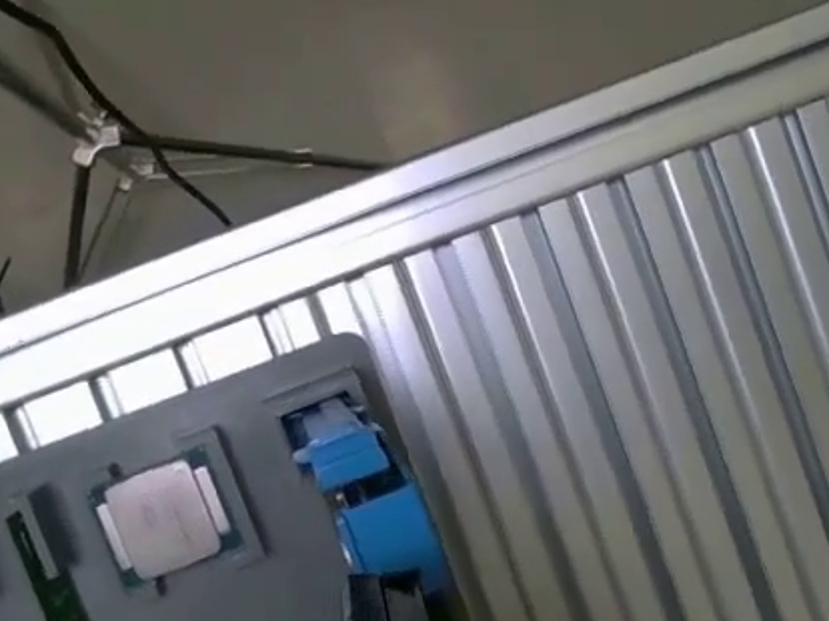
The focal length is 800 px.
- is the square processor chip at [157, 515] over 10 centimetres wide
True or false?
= False
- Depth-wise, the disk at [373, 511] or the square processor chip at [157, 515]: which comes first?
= disk
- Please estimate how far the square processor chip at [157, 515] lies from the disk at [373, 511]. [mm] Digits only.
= 159
